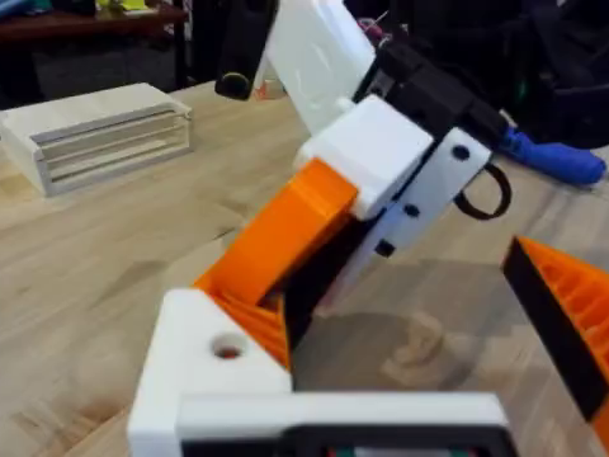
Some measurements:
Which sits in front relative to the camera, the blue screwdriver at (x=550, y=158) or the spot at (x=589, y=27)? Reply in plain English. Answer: The spot at (x=589, y=27) is closer.
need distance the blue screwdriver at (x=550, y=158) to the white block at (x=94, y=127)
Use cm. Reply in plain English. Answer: approx 56.0cm
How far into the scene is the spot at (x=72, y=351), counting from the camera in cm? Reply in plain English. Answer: Close to 32.7cm.
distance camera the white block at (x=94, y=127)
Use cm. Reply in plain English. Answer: About 50.1cm from the camera.
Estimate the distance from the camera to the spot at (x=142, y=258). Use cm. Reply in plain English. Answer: Close to 41.2cm.
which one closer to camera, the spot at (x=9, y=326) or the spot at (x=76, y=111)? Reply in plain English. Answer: The spot at (x=9, y=326), I think.
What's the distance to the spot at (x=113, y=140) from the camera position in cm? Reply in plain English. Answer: It's roughly 51.2cm from the lens.
